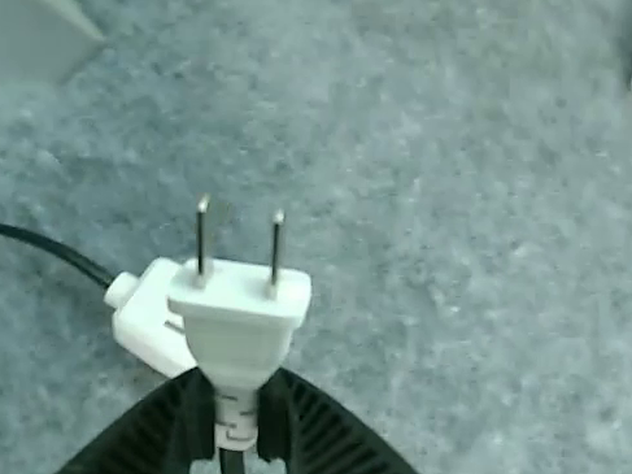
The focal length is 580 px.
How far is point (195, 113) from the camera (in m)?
0.207
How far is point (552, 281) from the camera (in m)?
0.207
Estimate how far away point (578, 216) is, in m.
0.213
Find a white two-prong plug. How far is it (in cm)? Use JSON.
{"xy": [240, 311], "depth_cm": 9.5}
